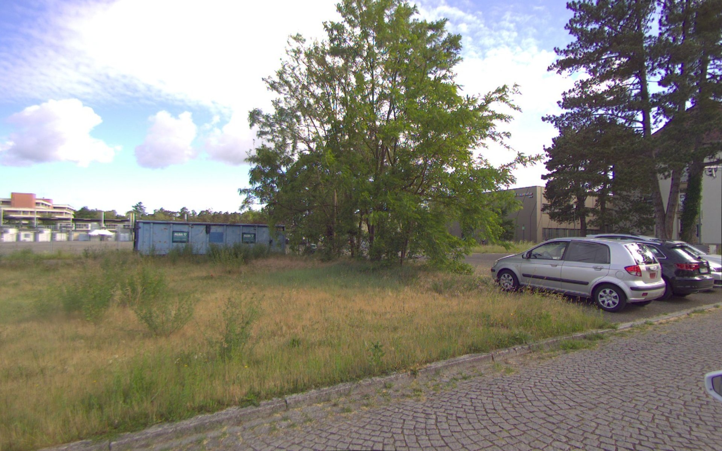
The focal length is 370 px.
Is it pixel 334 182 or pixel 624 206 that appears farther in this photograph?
pixel 624 206

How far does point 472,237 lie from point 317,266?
482 centimetres

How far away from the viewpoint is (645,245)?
8308 millimetres

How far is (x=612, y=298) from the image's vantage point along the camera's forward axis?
7766 millimetres

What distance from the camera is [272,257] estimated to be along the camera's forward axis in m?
14.6

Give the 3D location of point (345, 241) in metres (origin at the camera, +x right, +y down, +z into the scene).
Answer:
(-0.74, 0.53, 15.34)

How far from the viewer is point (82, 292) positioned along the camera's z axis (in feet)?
20.4

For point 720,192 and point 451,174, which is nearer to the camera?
point 451,174

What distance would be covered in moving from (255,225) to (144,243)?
186 inches

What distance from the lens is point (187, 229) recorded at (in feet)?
53.8

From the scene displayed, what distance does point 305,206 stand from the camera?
14812 millimetres

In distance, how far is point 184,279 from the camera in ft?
33.0

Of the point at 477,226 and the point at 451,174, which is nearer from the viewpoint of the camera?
the point at 451,174

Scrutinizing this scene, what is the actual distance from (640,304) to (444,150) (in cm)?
577

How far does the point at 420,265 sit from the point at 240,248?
7.59 m

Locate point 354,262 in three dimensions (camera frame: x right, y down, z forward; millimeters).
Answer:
(-322, 1081, 12132)

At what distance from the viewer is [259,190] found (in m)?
15.7

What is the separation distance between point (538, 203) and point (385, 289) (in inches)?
2437

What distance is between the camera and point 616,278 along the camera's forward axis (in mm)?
7663

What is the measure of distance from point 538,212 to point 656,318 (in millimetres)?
61476

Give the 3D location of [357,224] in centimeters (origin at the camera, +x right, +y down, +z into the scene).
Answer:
(-27, -15, 1611)

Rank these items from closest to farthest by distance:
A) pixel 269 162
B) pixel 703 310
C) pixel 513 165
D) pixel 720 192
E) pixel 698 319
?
1. pixel 698 319
2. pixel 703 310
3. pixel 513 165
4. pixel 269 162
5. pixel 720 192

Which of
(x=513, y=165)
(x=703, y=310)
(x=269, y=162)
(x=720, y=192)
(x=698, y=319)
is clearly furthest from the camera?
(x=720, y=192)
